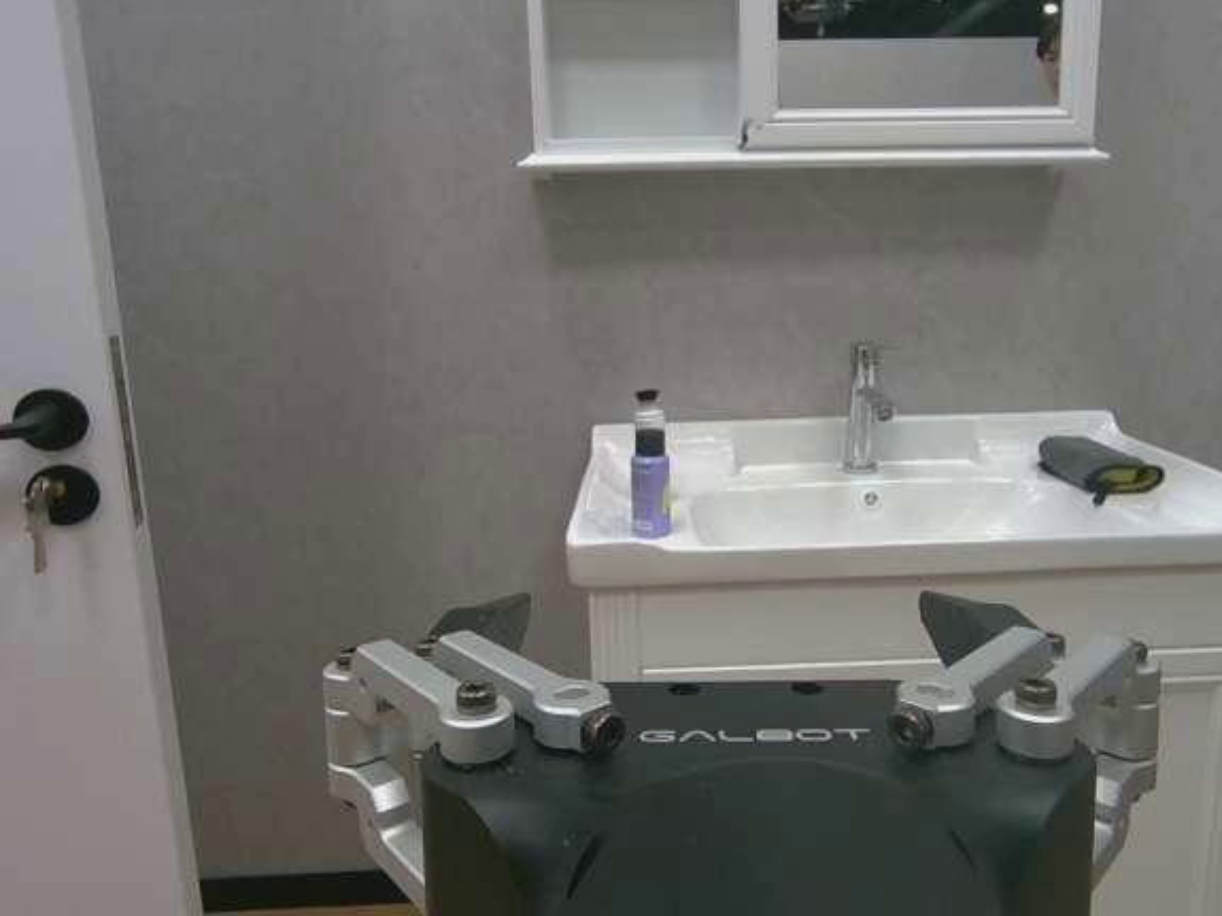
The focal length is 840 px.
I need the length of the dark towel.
Maybe 5.9 inches.
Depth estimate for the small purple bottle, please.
Estimated at 36.1 inches.
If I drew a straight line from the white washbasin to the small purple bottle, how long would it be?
About 12.0 inches, straight-line.
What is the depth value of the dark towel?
Somewhere near 42.5 inches.
